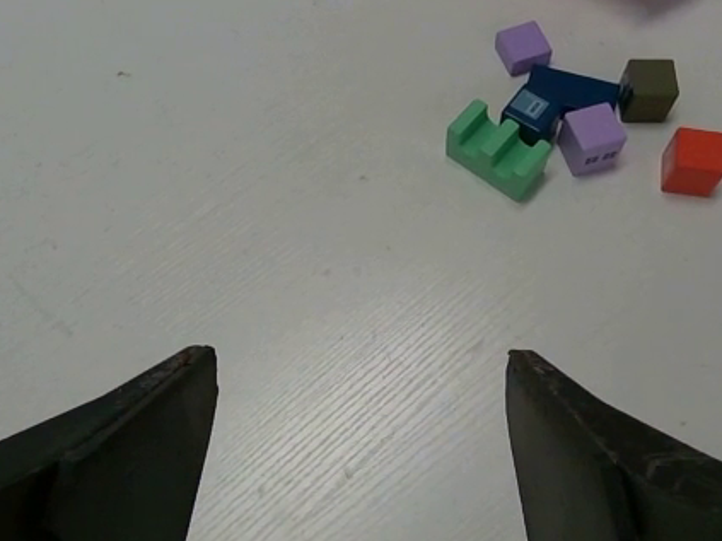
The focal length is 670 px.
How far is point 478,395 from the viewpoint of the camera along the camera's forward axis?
37.8 cm

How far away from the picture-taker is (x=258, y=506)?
363mm

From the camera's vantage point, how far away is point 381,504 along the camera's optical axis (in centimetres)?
35.8

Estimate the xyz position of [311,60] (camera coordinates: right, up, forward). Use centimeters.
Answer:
(-3.5, 15.1, 48.6)

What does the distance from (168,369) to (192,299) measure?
29.7 centimetres

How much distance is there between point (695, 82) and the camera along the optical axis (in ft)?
1.492

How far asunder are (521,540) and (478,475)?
0.039 m

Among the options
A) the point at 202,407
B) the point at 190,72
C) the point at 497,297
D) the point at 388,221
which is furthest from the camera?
the point at 190,72

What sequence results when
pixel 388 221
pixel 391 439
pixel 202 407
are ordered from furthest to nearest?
pixel 388 221, pixel 391 439, pixel 202 407

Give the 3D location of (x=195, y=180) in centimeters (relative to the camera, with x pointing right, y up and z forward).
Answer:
(-11.0, 6.0, 45.2)

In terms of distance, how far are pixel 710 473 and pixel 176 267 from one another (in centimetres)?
38.4

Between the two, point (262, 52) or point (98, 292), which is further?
point (262, 52)

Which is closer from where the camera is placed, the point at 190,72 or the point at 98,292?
the point at 98,292

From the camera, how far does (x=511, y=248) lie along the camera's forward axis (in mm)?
414

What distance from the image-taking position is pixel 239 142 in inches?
18.21

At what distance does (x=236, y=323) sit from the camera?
408 mm

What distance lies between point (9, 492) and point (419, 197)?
1.238 ft

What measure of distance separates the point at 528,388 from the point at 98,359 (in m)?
0.341

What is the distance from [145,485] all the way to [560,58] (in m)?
0.444

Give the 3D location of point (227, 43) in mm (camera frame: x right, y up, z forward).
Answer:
(-98, 167, 499)

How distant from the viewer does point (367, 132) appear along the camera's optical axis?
1.502 feet

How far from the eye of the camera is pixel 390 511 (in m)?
0.356

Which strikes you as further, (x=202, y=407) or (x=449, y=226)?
(x=449, y=226)
